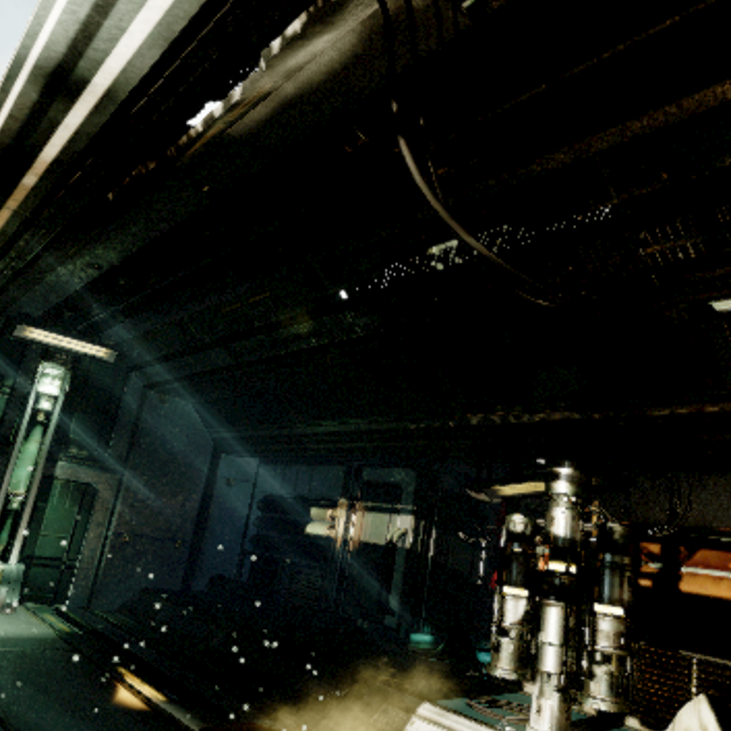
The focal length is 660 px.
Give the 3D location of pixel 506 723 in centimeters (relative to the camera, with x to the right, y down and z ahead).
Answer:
(132, 332, 618)

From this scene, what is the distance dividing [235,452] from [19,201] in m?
8.65

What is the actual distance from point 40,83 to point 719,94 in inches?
154

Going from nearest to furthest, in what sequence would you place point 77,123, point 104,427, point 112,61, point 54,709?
point 112,61, point 77,123, point 54,709, point 104,427

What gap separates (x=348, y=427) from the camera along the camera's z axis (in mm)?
10117

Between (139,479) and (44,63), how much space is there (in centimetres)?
1053

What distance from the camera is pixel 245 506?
1432 cm

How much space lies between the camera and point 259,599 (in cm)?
1186

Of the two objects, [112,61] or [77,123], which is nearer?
[112,61]

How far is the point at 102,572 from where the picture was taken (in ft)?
41.1

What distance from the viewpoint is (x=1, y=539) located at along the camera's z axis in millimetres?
11241

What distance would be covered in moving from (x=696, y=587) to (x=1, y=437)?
1090 centimetres

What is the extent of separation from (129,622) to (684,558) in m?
9.02

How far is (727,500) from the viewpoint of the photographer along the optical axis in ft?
21.6

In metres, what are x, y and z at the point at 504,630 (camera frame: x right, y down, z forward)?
(1.39, 2.61, 6.55)

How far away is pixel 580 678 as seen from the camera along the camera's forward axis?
612 cm

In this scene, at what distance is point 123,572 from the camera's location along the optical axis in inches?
501

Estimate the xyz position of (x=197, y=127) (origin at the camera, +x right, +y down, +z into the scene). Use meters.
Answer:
(-1.21, -1.74, 4.87)

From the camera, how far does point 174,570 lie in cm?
1331

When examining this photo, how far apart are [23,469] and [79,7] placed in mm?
10019

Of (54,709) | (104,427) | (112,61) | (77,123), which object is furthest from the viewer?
(104,427)

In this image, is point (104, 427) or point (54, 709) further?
point (104, 427)
